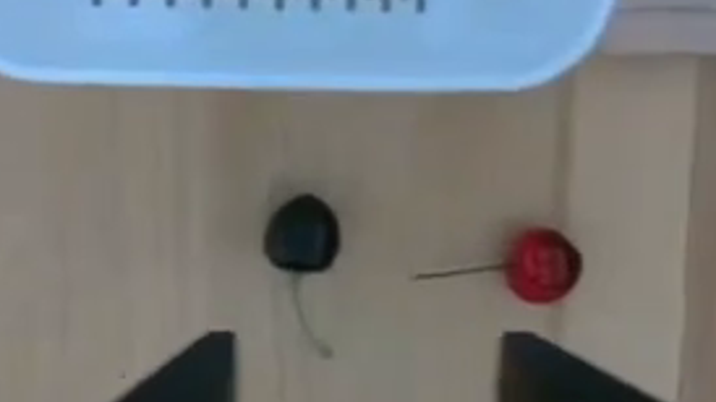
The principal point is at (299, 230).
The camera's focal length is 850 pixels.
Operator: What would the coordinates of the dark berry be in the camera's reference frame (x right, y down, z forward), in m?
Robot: (0.001, 0.001, 0.255)
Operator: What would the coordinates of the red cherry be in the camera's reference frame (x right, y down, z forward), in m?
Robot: (0.076, 0.011, 0.263)
